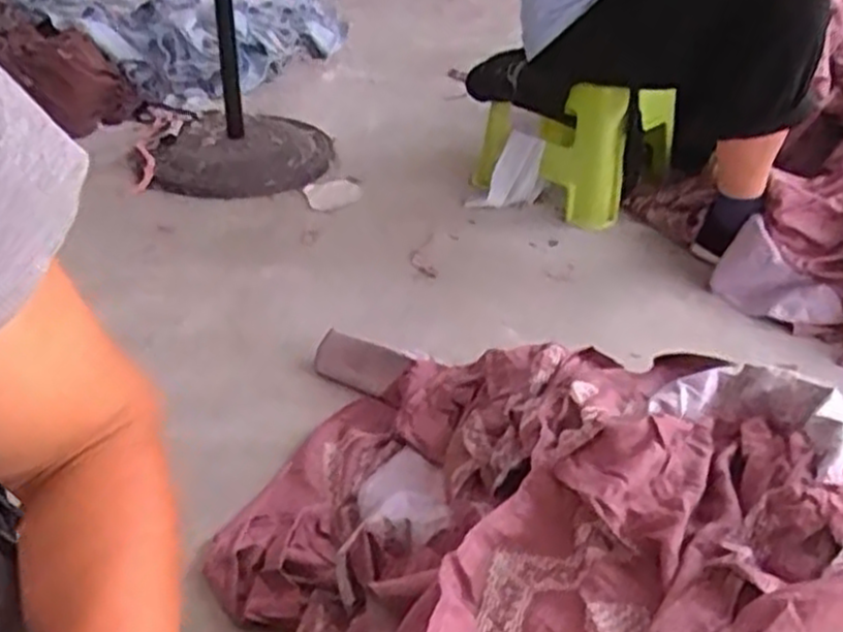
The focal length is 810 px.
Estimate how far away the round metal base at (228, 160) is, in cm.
171.1
